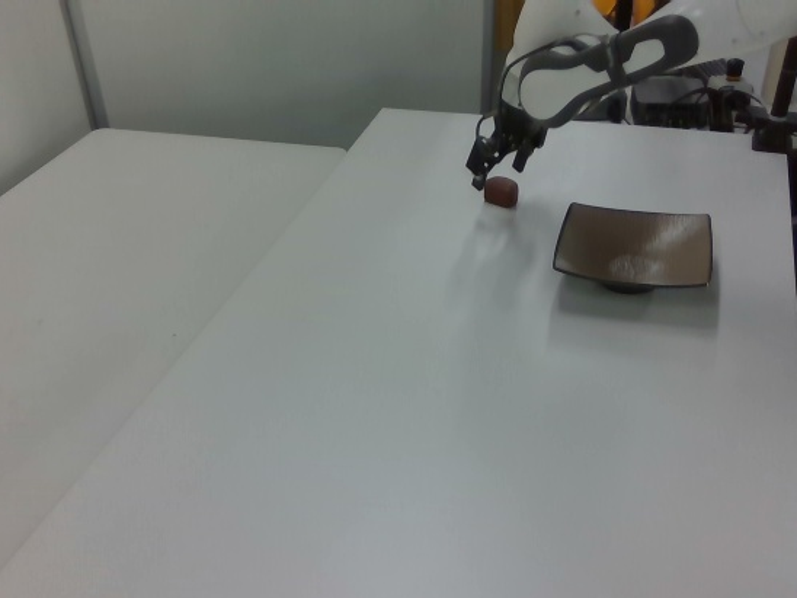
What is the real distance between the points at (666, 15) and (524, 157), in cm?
45.2
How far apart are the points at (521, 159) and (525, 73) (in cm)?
30.8
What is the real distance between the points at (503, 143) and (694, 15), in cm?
40.9
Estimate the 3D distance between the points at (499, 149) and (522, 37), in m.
0.199
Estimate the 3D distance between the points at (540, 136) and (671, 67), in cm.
39.4
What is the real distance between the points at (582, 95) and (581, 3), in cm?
15.3
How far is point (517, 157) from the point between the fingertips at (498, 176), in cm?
4.8
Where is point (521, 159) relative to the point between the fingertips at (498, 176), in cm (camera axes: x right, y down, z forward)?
4.0, -3.0, 0.0
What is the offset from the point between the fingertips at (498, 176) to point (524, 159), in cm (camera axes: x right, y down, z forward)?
4.3, -2.9, -0.6
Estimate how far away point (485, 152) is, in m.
1.407
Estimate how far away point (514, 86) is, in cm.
133.2
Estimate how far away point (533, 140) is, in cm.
149.5
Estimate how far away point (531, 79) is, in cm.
119.8
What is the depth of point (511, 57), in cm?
132.4
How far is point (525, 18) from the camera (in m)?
1.262
